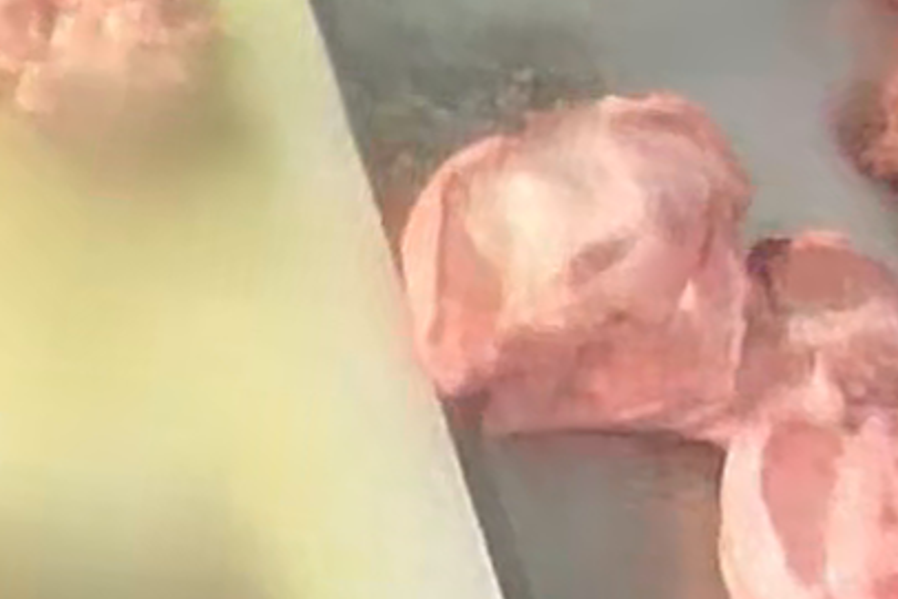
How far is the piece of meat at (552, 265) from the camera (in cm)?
58.3
